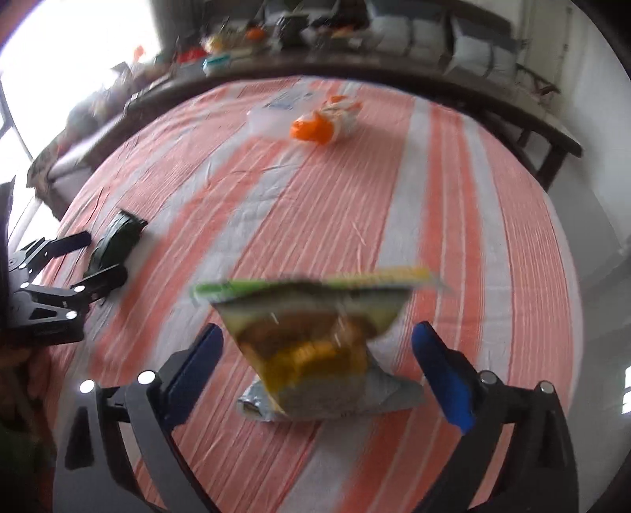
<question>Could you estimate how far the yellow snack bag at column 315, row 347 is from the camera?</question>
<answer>Roughly 8.1 cm.</answer>
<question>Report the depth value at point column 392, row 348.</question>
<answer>Roughly 12.5 cm.</answer>
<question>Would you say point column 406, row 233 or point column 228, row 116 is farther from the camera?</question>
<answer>Point column 228, row 116.</answer>
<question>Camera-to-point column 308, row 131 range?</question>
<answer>Roughly 20.3 cm.</answer>
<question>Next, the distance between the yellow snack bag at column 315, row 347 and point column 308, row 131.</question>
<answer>Roughly 19.5 cm.</answer>
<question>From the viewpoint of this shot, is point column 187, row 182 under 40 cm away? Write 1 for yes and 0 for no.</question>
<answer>1</answer>
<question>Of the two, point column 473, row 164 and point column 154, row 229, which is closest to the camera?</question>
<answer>Point column 154, row 229.</answer>
